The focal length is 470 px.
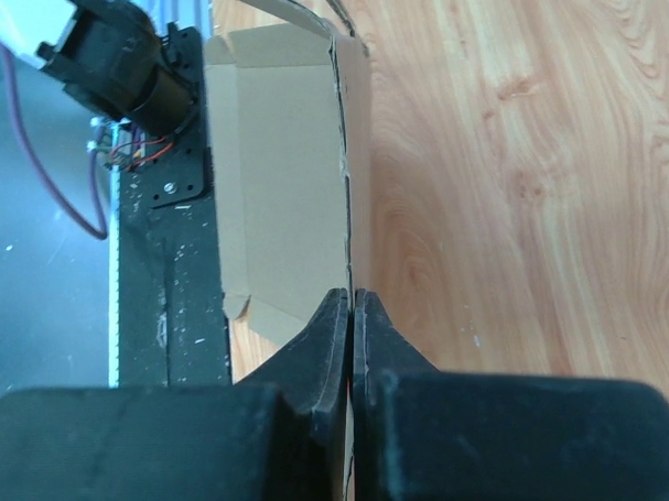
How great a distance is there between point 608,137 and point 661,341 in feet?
0.512

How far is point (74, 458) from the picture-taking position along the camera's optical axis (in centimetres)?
3.2

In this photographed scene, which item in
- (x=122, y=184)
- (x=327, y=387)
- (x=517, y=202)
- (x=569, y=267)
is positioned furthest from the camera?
(x=122, y=184)

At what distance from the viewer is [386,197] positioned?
406mm

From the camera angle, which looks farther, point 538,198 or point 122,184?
point 122,184

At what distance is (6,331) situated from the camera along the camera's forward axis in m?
0.515

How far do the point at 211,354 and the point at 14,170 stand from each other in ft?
1.168

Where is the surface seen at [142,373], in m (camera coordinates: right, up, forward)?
(-0.178, -0.115, 0.444)

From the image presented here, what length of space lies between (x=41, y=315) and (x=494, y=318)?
1.488 ft

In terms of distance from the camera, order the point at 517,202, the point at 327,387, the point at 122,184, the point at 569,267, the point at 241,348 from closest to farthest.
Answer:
the point at 327,387 → the point at 569,267 → the point at 517,202 → the point at 241,348 → the point at 122,184

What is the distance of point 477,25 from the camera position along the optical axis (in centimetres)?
41.2

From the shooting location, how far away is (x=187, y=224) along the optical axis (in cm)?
46.7

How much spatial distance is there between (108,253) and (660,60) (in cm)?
52.5

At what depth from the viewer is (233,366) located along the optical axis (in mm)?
421

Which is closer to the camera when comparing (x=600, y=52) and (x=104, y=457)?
(x=104, y=457)

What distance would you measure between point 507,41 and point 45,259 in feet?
1.683

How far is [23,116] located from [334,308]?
0.622m

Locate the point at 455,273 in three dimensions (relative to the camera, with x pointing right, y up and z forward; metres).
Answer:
(0.096, -0.018, 0.372)

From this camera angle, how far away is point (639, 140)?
0.347m

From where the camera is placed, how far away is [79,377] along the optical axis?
0.469m

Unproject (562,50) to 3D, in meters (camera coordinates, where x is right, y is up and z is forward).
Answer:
(0.189, 0.166, 0.382)

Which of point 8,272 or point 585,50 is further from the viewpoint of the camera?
point 8,272

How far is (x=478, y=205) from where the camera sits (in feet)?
1.241
